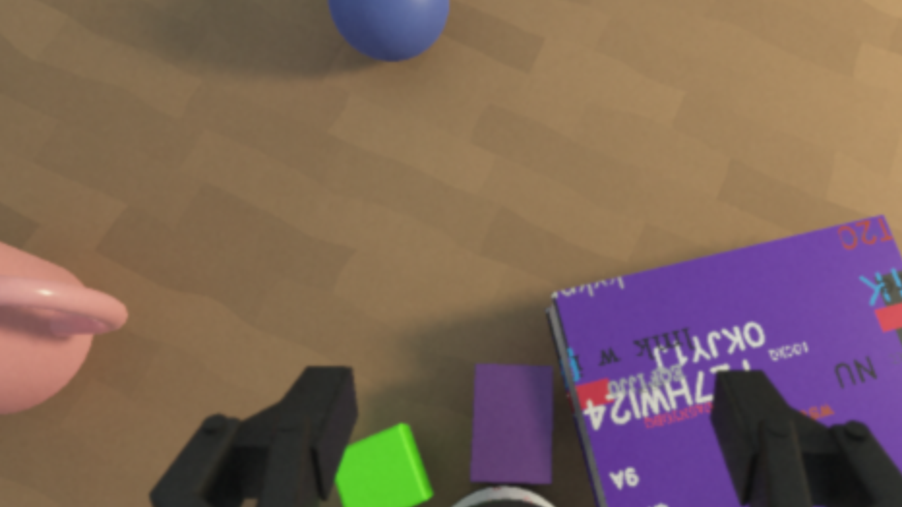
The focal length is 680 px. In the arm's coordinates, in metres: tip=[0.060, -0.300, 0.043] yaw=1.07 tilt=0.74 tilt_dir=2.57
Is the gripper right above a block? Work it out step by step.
Block: pixel (511, 424)
Where the gripper would land if lowered straight down: (515, 413)
Gap right in the image ~ -0.002 m
Gap up in the image ~ -0.005 m
Image right, in the arm's axes = (cos(yaw), sin(yaw)) = (cos(1.07), sin(1.07)) = (0.480, 0.877)
Image up, in the arm's axes = (-sin(yaw), cos(yaw)) = (-0.877, 0.480)
Move = gap right * image right + gap up * image up = -0.002 * (0.480, 0.877) + (-0.005) * (-0.877, 0.480) = (0.003, -0.004) m
New position = tip + move = (0.060, -0.300) + (0.003, -0.004) = (0.063, -0.304) m
Length of the move = sqrt(0.003**2 + (-0.004)**2) = 0.005 m
Lined up (within 0.02 m)? 0.005 < 0.02, so yes
